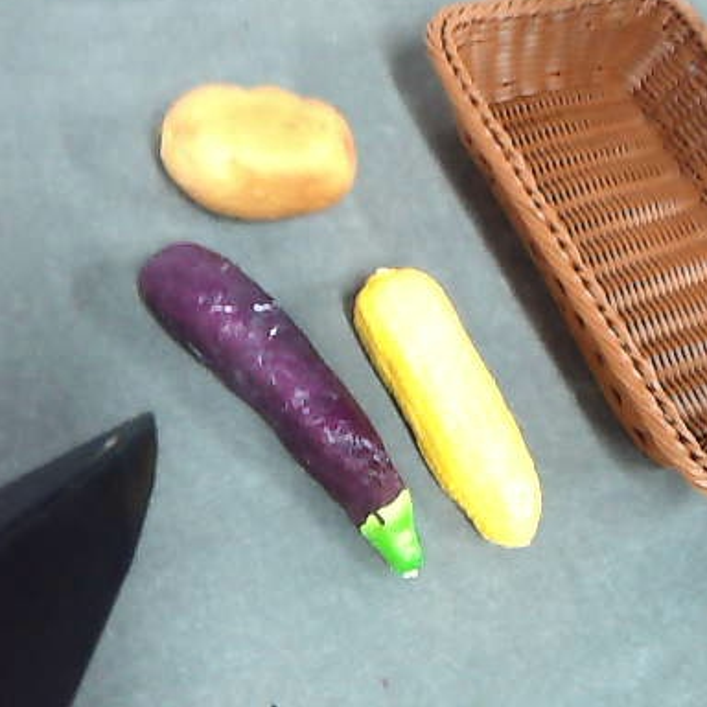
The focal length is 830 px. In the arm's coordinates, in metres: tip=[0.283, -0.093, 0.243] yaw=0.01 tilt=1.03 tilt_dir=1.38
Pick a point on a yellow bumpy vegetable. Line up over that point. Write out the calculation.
Yellow bumpy vegetable: pixel (417, 341)
Where the gripper would land: (246, 696)
Error right in the image: about 0.049 m
Error up in the image: about 0.135 m
Image right, in the arm's axes = (cos(yaw), sin(yaw)) = (cos(0.01), sin(0.01)) = (1.000, 0.010)
Image up, in the arm's axes = (-sin(yaw), cos(yaw)) = (-0.010, 1.000)
Move = error right * image right + error up * image up = 0.049 * (1.000, 0.010) + 0.135 * (-0.010, 1.000) = (0.048, 0.135) m
Goal = tip + move = (0.283, -0.093) + (0.048, 0.135) = (0.331, 0.042) m
Distance to move = sqrt(0.048^2 + 0.135^2) = 0.143 m
Lined up to begin with (within 0.02 m)? 0.143 >= 0.02, so no
